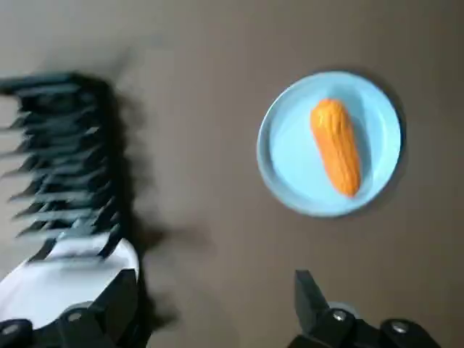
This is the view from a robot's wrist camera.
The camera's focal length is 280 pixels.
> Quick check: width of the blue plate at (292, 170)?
Approximately 19.1 cm.
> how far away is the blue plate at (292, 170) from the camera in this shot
Approximately 39.0 cm.
